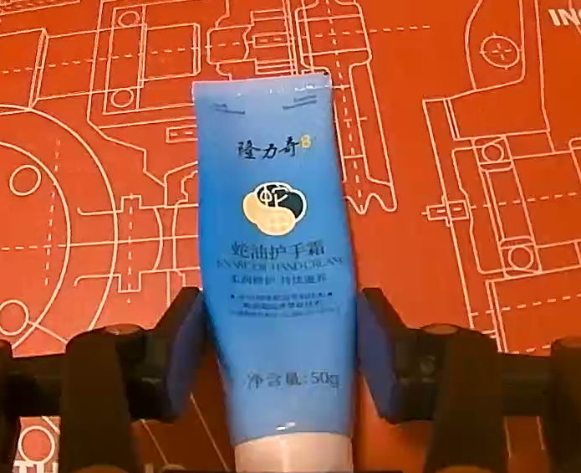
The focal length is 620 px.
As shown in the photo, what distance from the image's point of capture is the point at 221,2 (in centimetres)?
22.3

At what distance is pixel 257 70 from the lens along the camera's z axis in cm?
21.0

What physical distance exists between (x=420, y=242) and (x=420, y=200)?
0.014 m

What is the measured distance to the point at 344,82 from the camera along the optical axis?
8.13 inches

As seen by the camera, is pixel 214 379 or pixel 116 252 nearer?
pixel 214 379

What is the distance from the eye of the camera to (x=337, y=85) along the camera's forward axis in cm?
20.6

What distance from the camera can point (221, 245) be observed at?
161 millimetres

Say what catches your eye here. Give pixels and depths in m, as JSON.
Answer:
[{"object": "blue hand cream tube", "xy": [274, 223], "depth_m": 0.164}]

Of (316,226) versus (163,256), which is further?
(163,256)

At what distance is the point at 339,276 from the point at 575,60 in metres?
0.127

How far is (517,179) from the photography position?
190 millimetres

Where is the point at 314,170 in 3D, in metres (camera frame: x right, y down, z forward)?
(0.007, -0.018, 0.170)

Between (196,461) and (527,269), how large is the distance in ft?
0.359

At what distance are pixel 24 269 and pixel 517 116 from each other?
0.555 ft

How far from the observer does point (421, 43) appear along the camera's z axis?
0.695 feet

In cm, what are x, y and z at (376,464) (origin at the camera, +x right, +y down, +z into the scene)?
(2.2, 6.0, 15.5)

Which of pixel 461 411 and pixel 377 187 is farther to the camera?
pixel 377 187

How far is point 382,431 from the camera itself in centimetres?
15.8
